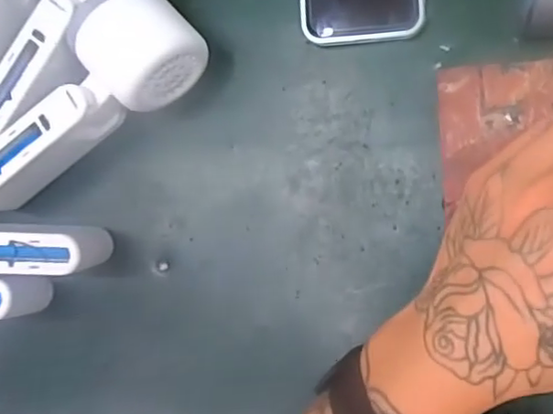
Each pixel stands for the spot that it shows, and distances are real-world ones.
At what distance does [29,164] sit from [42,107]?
0.107 ft

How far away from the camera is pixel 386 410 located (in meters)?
0.257

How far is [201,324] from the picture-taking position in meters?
0.380

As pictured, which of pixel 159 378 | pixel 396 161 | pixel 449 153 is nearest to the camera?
pixel 449 153

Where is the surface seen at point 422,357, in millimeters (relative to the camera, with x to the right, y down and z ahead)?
(63, 64, 253)

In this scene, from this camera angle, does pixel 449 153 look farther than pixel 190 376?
No

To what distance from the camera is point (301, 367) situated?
1.176 feet

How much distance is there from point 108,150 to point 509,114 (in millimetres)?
251

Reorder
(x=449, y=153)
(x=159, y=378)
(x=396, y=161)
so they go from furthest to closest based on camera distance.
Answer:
(x=159, y=378) → (x=396, y=161) → (x=449, y=153)

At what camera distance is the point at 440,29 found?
0.335 m

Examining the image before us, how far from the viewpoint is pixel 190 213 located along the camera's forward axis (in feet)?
1.266

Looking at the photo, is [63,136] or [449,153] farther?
[63,136]

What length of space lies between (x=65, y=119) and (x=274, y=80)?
0.115m

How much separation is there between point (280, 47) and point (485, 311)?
205 millimetres

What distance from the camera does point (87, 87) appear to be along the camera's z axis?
14.26 inches

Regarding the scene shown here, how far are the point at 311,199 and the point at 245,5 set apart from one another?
12.4 cm

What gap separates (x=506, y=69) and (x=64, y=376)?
31.2cm

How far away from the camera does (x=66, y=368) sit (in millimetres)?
399

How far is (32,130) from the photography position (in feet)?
1.205

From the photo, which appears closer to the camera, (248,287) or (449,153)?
(449,153)

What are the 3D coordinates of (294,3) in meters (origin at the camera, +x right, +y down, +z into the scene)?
(0.012, -0.122, 0.357)

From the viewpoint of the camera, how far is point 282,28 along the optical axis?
362mm

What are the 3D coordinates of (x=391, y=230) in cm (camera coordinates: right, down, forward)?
(6.8, 1.4, 34.7)
